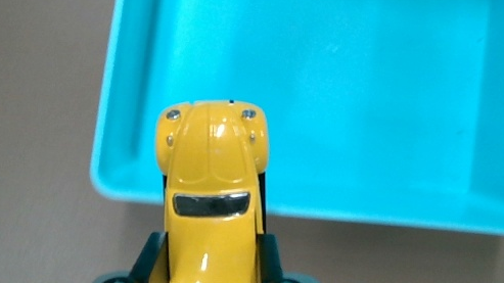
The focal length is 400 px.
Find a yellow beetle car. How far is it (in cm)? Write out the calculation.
Location: (212, 142)
Endpoints: (165, 221), (264, 218)
Apparent size = sqrt((264 - 165)^2 + (221 - 218)^2) = 99 px
Real size: about 3.9 cm
Distance = focal length * real size / apparent size = 400 * 3.9 / 99 = 15.8 cm
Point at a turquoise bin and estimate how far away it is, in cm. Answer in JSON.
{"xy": [379, 4], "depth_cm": 34.6}
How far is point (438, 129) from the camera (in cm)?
35.3
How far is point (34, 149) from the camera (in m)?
0.287
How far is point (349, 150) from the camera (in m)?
0.335
